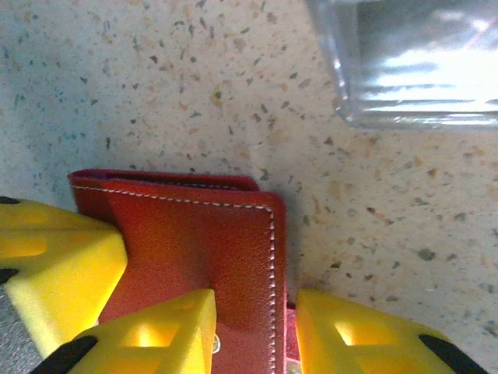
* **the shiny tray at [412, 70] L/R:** right
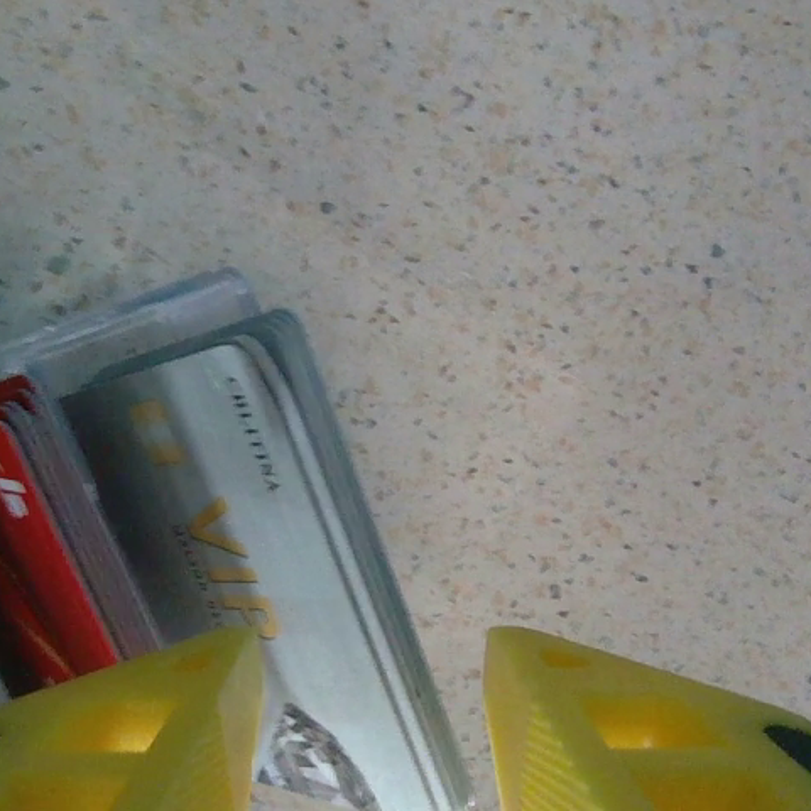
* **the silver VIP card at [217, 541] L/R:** left
